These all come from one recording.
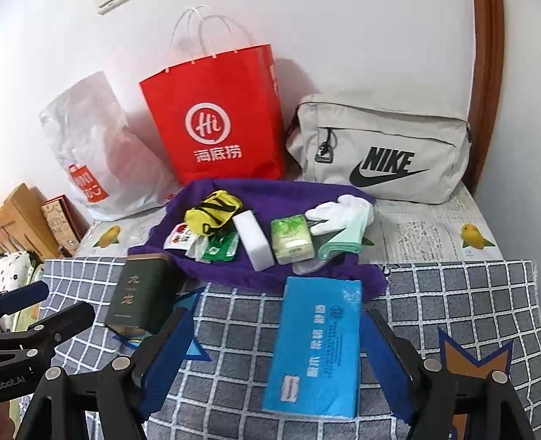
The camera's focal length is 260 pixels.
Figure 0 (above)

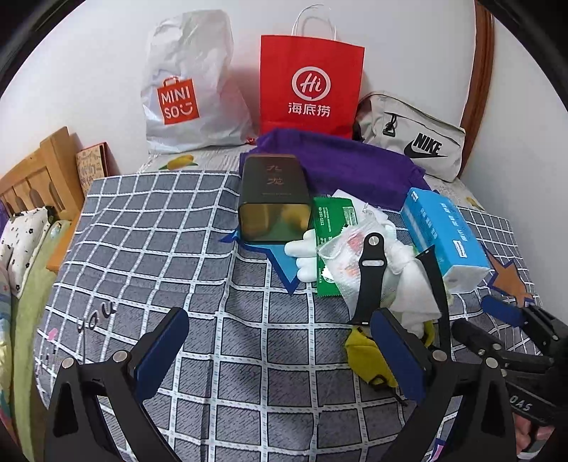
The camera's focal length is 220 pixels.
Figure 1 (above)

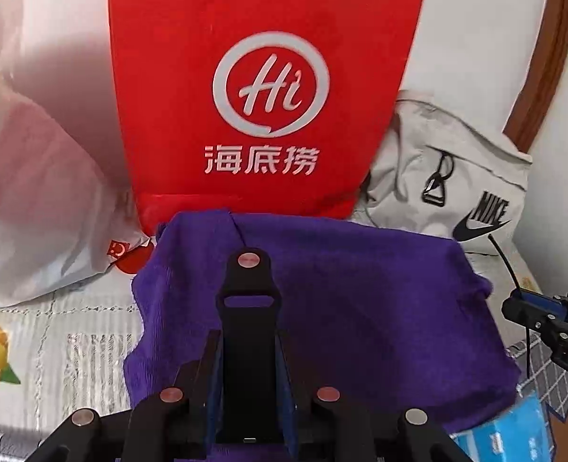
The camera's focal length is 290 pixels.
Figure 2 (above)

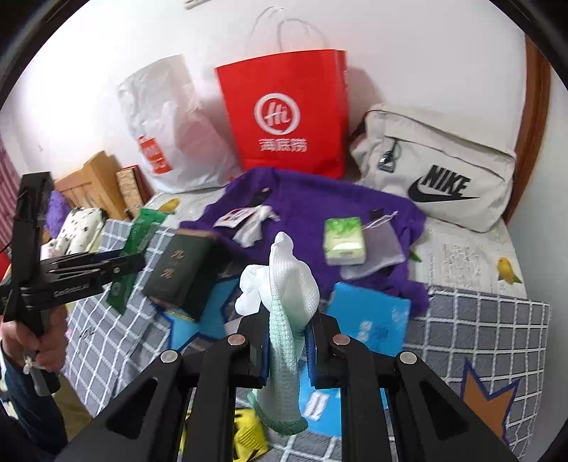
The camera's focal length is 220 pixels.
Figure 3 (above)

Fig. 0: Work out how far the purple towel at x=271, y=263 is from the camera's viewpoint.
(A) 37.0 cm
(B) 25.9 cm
(A)

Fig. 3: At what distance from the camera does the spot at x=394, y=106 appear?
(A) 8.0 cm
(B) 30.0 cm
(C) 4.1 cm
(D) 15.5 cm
(B)

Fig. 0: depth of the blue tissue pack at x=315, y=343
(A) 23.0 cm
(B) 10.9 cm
(A)

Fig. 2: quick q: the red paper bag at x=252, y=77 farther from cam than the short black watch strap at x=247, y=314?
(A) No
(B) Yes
(B)

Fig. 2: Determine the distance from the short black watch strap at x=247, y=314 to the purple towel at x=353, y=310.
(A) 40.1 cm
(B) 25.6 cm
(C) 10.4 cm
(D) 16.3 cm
(D)

